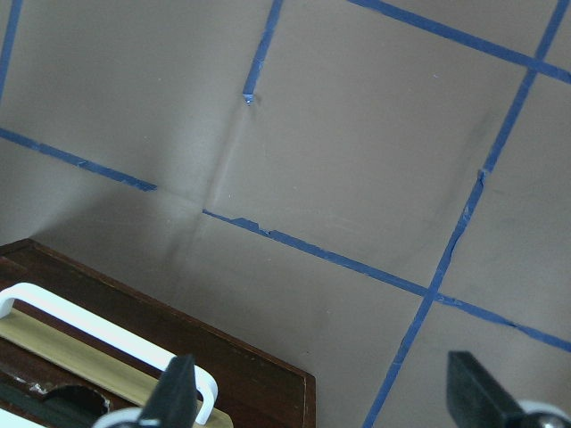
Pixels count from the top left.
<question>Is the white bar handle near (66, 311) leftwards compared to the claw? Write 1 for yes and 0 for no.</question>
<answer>1</answer>
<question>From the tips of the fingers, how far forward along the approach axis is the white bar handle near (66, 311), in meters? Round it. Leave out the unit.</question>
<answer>0.12</answer>
